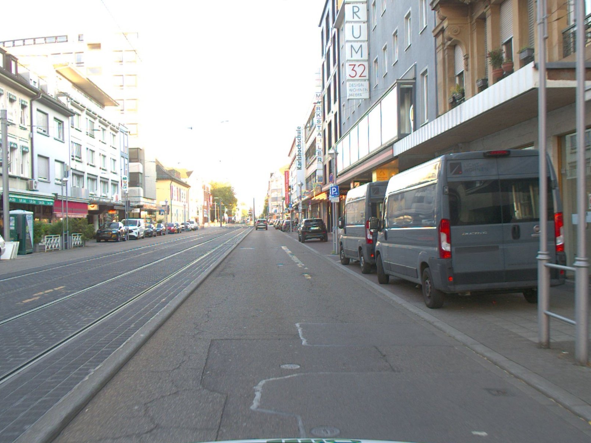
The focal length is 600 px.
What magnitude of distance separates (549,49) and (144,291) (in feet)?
28.6

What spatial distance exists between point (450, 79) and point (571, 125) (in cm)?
902

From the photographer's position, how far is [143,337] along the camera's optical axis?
7.39 m

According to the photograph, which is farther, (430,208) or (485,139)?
(485,139)

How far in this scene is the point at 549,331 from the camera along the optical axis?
698cm

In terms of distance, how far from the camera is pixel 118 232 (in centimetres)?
5051

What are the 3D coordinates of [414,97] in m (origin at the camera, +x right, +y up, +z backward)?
(5.01, 4.98, -25.26)

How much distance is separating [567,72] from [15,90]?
1480 inches

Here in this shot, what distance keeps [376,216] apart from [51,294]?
289 inches

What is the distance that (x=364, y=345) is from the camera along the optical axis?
7.33m

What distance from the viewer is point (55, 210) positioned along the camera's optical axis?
1828 inches

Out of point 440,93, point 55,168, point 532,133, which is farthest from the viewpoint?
point 55,168

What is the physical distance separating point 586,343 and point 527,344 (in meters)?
1.10

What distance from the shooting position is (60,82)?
175 ft

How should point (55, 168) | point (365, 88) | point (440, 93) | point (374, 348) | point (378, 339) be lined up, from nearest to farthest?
point (374, 348) < point (378, 339) < point (440, 93) < point (365, 88) < point (55, 168)

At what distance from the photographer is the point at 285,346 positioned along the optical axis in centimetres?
732

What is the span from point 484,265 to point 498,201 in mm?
995

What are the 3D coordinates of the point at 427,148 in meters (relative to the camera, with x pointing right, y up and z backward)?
(4.49, 2.37, -20.45)

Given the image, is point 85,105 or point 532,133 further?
point 85,105

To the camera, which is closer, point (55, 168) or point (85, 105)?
point (55, 168)

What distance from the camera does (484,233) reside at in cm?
946

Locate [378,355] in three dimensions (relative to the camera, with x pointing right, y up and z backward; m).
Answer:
(0.96, -1.47, -6.88)

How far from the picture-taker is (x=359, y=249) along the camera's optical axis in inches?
680
